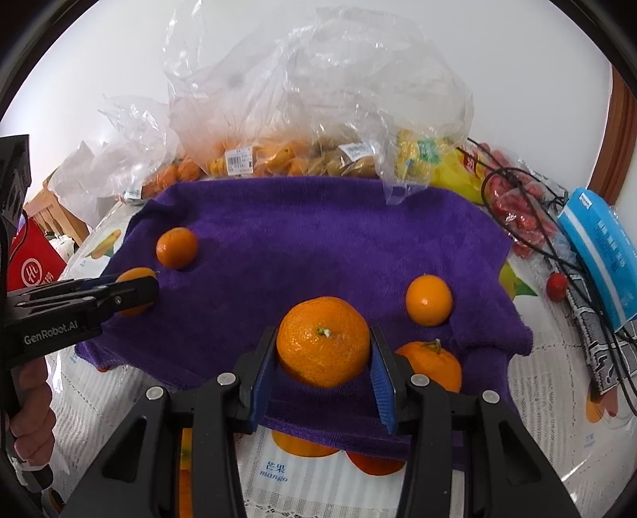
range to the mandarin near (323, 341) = 9.5 centimeters.
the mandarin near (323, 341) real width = 4.1 centimeters.
